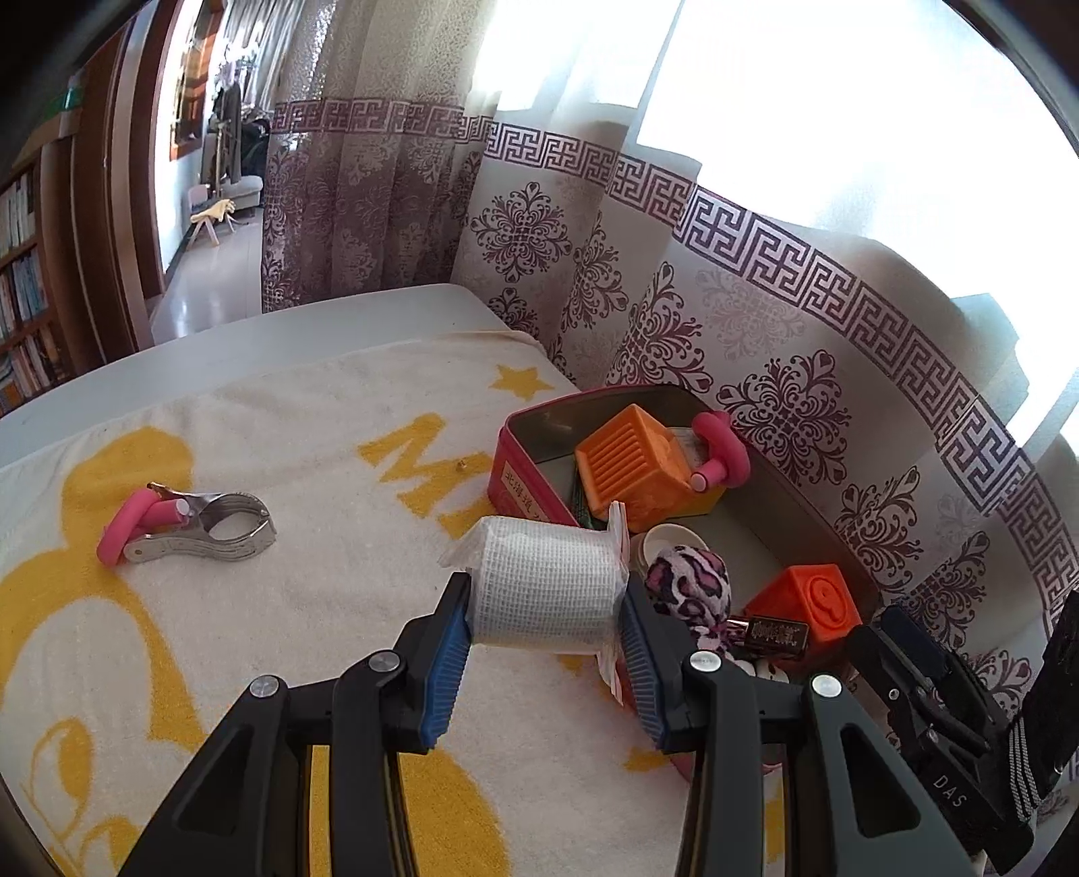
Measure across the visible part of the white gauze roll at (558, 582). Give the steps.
True span ≈ 4.2 cm
Edge pixels: (470, 592), (627, 576)
Apparent span = sqrt((627 - 470)^2 + (592 - 576)^2) = 158 px
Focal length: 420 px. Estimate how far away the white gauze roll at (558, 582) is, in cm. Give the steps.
Depth = focal length * true span / apparent span = 420 * 4.2 / 158 = 11.2 cm
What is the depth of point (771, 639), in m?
0.189
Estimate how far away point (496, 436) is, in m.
0.317
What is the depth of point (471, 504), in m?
0.268
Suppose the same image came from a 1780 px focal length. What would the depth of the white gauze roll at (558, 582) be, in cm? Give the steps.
Depth = focal length * true span / apparent span = 1780 * 4.2 / 158 = 47.3 cm
